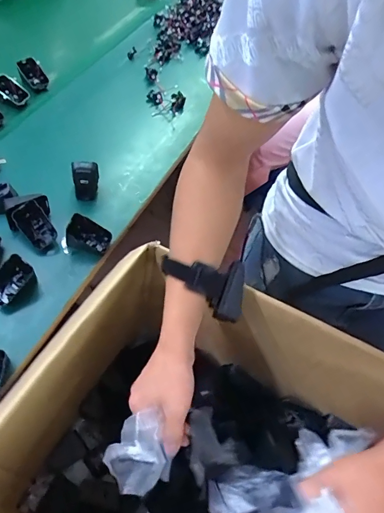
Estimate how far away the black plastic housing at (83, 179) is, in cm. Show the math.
Edges: (84, 161), (88, 201)
True size ≈ 6.7 cm
Size in pixels = √((88 − 84)² + (201 − 161)²) = 40 px
Focal length ≈ 380 px
Depth = focal length × true size / size in pixels = 380 × 6.7 / 40 = 63.6 cm
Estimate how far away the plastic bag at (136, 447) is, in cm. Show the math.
Edges: (141, 410), (141, 498)
True size ≈ 9.3 cm
Size in pixels = 498 − 410 = 88 px
Depth = focal length × true size / size in pixels = 380 × 9.3 / 88 = 40.2 cm
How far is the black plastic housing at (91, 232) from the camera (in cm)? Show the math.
Edges: (66, 227), (109, 246)
True size ≈ 7.2 cm
Size in pixels = √((109 − 66)² + (246 − 227)²) = 47 px
Depth = focal length × true size / size in pixels = 380 × 7.2 / 47 = 58.2 cm
